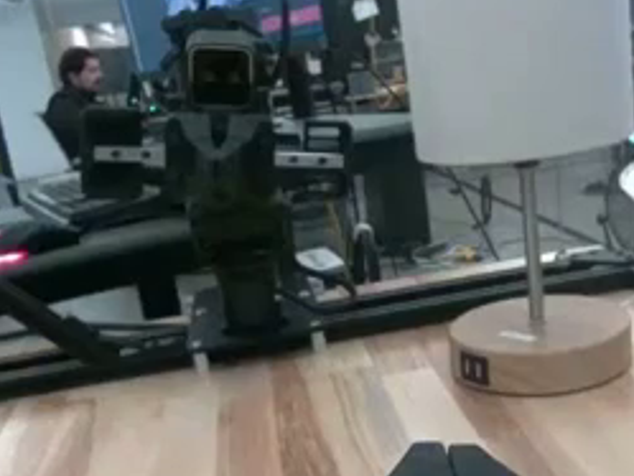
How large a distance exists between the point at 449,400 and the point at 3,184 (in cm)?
312.9

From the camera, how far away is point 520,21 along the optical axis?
0.533 meters

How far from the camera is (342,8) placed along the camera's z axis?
1024 mm

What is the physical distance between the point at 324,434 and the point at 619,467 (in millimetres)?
203

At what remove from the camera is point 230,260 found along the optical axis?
0.747 metres

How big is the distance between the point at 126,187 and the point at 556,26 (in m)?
0.302

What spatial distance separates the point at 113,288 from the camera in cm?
104.4

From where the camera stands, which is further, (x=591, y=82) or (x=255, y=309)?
(x=255, y=309)

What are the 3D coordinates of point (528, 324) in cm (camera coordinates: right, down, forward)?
(16.4, 6.8, 63.2)

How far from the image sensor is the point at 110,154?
582 mm

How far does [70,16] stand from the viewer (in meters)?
4.566

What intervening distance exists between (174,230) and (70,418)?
44.0 centimetres

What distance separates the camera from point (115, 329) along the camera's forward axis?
2.698 ft

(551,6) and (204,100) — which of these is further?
(204,100)

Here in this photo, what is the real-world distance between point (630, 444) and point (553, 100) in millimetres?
223

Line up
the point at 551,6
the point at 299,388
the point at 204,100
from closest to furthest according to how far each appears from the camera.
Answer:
the point at 551,6
the point at 204,100
the point at 299,388

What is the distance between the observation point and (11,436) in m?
0.653

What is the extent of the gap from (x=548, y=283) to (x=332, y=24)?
427mm

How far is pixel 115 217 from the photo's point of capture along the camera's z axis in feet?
3.708

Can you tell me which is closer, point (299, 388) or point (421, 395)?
point (421, 395)

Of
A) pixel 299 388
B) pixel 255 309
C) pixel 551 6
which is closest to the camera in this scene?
pixel 551 6

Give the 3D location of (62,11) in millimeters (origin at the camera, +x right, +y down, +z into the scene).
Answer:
(-1323, -1168, 4563)

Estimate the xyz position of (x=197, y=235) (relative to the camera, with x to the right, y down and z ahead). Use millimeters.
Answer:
(-104, 0, 743)
